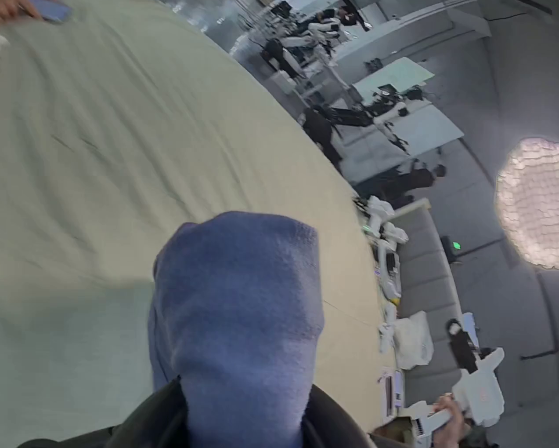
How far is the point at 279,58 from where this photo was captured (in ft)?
10.65

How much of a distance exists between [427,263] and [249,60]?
305.3 cm

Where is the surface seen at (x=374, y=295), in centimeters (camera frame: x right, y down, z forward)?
(40.7, 28.8, 97.9)

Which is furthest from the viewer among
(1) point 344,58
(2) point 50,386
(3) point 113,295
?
(1) point 344,58

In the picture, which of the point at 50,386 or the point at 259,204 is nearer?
the point at 50,386

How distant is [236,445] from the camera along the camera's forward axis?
0.05 meters

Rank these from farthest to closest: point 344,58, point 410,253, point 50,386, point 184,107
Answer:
point 344,58 > point 410,253 > point 184,107 > point 50,386

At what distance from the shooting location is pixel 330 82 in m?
4.01

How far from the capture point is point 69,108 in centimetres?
23.5

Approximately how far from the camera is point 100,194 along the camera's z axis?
9.45 inches

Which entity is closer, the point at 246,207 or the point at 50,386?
the point at 50,386

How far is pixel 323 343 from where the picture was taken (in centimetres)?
51.1

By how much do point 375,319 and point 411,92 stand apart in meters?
2.70

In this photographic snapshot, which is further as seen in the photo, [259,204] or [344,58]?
[344,58]

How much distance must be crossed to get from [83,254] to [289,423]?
0.817 feet

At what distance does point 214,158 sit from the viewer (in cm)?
45.3

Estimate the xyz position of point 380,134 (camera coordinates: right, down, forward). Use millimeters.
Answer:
(1495, -1336, 3376)

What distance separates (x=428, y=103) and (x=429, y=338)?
3422 mm

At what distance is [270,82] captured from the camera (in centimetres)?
296.5

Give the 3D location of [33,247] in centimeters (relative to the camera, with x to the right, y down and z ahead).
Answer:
(-22.9, 1.2, 15.5)

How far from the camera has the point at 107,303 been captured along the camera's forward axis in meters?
0.20

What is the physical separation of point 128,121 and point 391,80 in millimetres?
4334

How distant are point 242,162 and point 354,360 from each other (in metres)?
0.60
